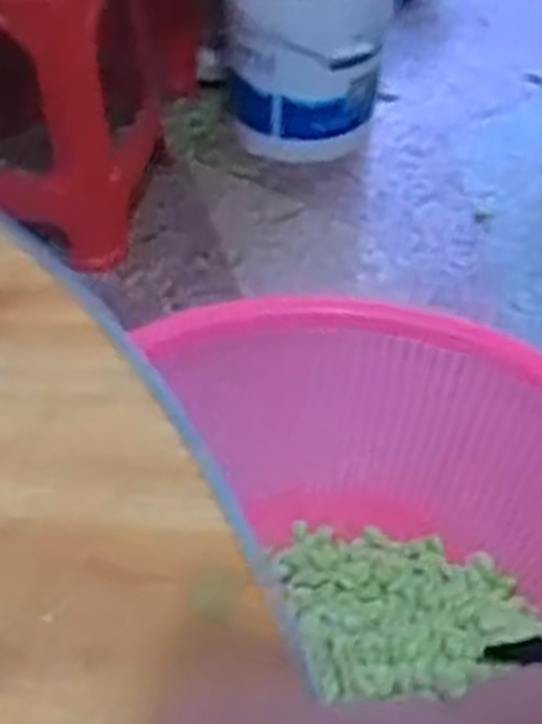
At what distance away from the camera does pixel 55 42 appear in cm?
147.5

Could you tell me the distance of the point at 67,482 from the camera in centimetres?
37.2

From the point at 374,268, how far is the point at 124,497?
150.8cm

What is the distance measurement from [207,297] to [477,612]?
115.1 centimetres

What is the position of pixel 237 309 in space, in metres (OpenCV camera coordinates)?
(-0.022, -0.032, 0.653)

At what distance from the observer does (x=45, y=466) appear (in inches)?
14.95

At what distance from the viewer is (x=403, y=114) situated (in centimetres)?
212.7

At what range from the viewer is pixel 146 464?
0.379 metres

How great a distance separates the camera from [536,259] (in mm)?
1773

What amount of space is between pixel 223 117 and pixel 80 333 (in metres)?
1.781

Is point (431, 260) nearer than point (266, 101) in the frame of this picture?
Yes

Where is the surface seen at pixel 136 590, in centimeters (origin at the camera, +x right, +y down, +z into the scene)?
(-4.6, 7.7, 34.0)

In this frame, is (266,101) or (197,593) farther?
(266,101)

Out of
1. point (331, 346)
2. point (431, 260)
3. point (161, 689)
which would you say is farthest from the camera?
point (431, 260)

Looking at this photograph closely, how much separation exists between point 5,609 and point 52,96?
134.5 centimetres

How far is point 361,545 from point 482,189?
1.423 meters

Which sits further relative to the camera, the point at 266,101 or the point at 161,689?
the point at 266,101

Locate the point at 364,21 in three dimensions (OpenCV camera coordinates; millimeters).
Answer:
(167, -611, 1956)

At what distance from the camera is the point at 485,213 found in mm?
1941

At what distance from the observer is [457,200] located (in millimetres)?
1942

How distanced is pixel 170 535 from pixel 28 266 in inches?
6.35

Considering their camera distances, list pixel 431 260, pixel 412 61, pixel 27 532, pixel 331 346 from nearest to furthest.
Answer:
pixel 27 532 < pixel 331 346 < pixel 431 260 < pixel 412 61

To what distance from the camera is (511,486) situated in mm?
682
